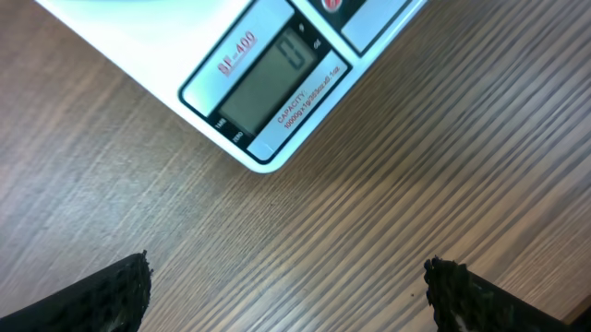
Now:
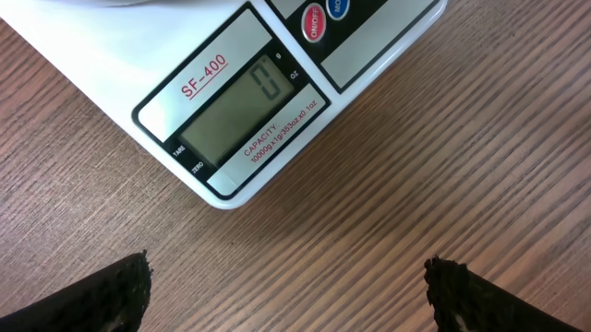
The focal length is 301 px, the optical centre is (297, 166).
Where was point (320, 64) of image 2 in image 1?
[341, 30]
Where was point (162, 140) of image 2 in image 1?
[205, 115]
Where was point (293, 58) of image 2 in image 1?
[315, 28]
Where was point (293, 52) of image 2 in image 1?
[314, 22]
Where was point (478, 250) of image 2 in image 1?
[499, 195]
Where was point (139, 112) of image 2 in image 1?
[184, 91]
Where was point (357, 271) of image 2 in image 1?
[386, 222]
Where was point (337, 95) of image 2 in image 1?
[357, 59]
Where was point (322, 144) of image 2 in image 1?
[346, 107]
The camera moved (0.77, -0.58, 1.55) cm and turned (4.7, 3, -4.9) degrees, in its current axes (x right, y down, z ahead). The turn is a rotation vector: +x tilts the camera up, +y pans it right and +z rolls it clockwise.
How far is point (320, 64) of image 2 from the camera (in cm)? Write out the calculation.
Same point in image 1: (341, 30)
Lens distortion: small
Without the rotation = (341, 30) rotated by (-4.7, -3, 4.9) degrees = (334, 63)
Shift in x = 334 - 320 = 14 px
Pixels from centre = 334 - 297 = 37 px
Depth = (focal length * move right - pixels from centre * move ahead) / shift = (301 * 0.77 - 37 * 1.55) / 14 = (231.77 - 57.35) / 14 = 174.42 / 14 = 12.5 cm
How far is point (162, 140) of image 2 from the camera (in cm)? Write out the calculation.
Same point in image 1: (205, 115)
Lens distortion: small
Without the rotation = (205, 115) rotated by (-4.7, -3, 4.9) degrees = (192, 131)
Shift in x = 192 - 162 = 30 px
Pixels from centre = 192 - 297 = -105 px
Depth = (focal length * move right - pixels from centre * move ahead) / shift = (301 * 0.77 - (-105) * 1.55) / 30 = (231.77 - (-162.75)) / 30 = 394.52 / 30 = 13.2 cm
